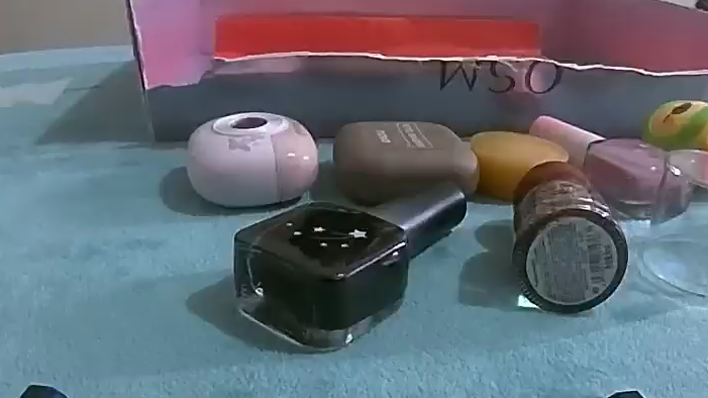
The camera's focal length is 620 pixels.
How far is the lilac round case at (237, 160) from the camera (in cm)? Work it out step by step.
Actual size ~ 4.4 cm
Opposite edges: (187, 160), (318, 160)
Apparent size = 318 - 187 = 131 px
Distance = focal length * actual size / apparent size = 620 * 4.4 / 131 = 20.8 cm
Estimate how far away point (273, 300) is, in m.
0.143
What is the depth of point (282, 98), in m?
0.259
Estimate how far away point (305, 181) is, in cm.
20.7
